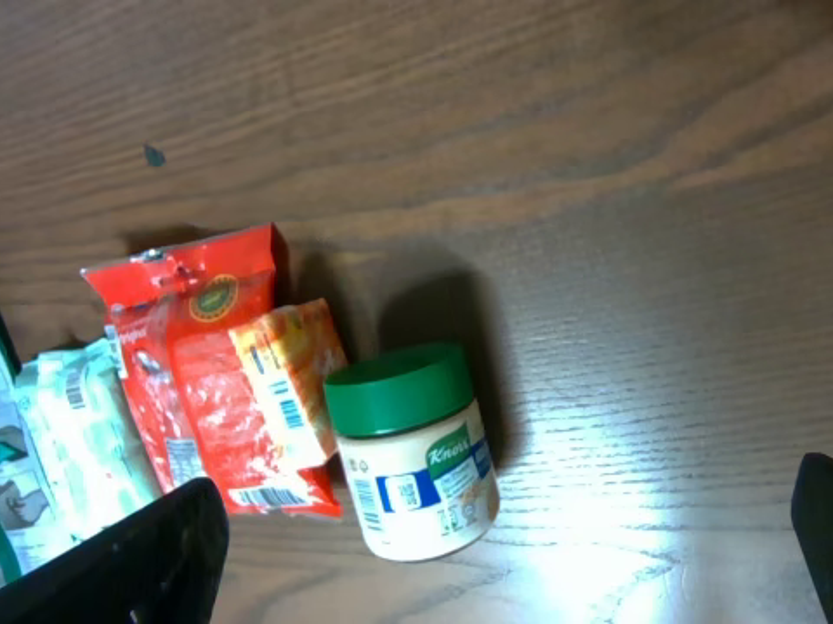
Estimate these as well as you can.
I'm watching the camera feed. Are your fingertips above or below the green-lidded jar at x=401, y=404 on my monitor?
below

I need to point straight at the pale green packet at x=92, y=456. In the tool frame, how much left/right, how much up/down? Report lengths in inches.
9.7 in to the left, 6.0 in down

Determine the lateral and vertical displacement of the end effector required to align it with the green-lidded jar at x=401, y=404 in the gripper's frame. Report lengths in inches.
1.5 in to the left, 2.4 in down

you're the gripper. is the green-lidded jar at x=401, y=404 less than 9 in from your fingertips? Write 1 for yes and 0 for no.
1

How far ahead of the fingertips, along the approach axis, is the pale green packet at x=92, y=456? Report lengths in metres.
approximately 0.200 m

